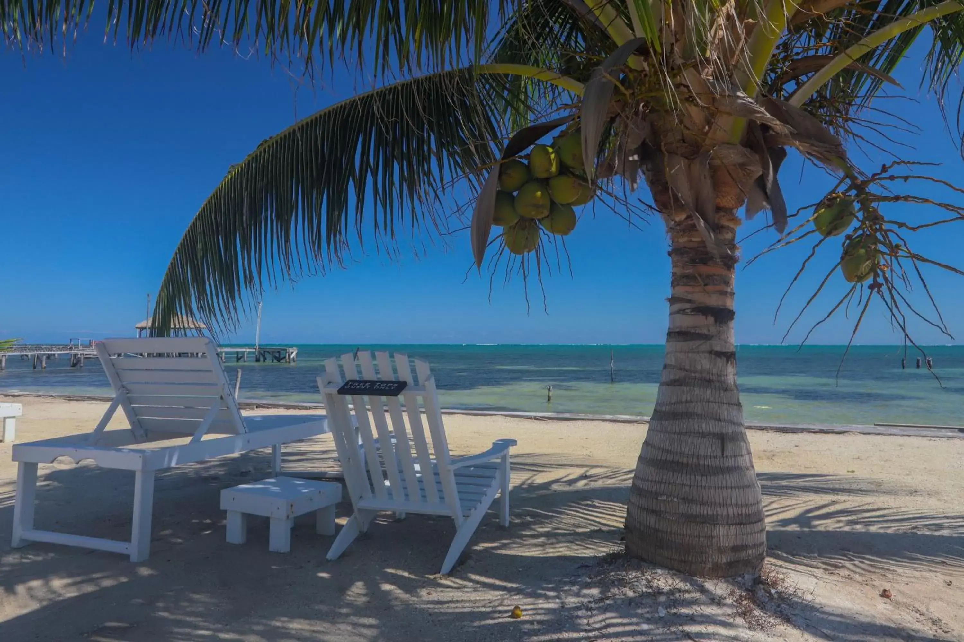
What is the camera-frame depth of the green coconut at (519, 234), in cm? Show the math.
Edge pixels: (521, 218), (521, 255)
Actual size across the line of sight ≈ 14.2 cm
Size in pixels = 255 - 218 = 37 px
Focal length ≈ 640 px
Distance from the camera = focal length × actual size / size in pixels = 640 × 14.2 / 37 = 245.6 cm
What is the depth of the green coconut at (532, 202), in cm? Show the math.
Edge pixels: (532, 180), (532, 219)
Actual size across the line of sight ≈ 13.9 cm
Size in pixels = 219 - 180 = 39 px
Distance from the camera = focal length × actual size / size in pixels = 640 × 13.9 / 39 = 228.1 cm
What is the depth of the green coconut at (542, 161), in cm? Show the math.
Edge pixels: (544, 144), (544, 178)
Actual size across the line of sight ≈ 12.3 cm
Size in pixels = 178 - 144 = 34 px
Distance from the camera = focal length × actual size / size in pixels = 640 × 12.3 / 34 = 231.5 cm
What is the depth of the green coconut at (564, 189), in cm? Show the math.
Edge pixels: (548, 184), (585, 184)
Actual size across the line of sight ≈ 13.2 cm
Size in pixels = 585 - 548 = 37 px
Distance from the camera = focal length × actual size / size in pixels = 640 × 13.2 / 37 = 228.3 cm
